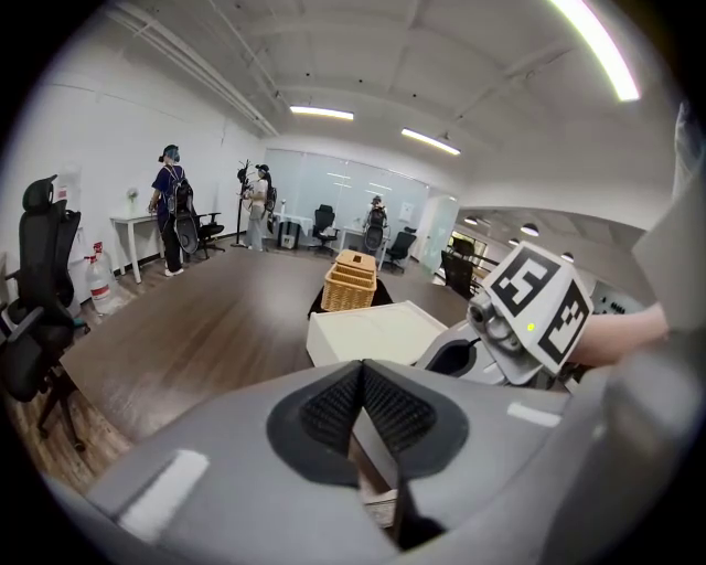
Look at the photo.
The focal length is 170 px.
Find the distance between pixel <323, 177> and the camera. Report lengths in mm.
3409 mm
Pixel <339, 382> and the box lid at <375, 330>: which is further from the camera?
the box lid at <375, 330>
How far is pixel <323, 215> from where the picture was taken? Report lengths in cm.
358.2 cm
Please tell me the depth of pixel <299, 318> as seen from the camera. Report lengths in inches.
14.3 in
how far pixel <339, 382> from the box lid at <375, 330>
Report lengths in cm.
20.6 cm
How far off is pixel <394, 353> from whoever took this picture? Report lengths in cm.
23.2 cm
